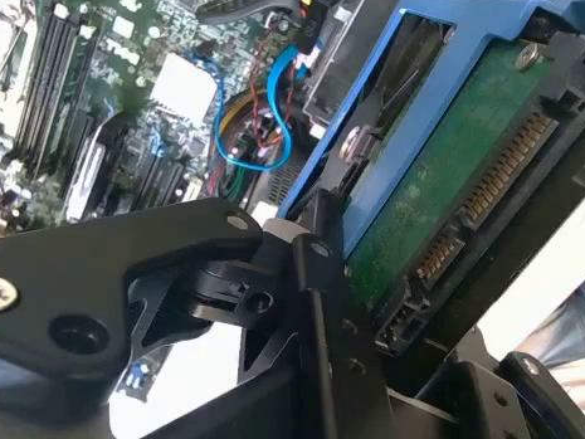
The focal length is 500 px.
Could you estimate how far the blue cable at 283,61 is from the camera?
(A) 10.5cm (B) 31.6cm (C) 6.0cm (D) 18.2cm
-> (B) 31.6cm
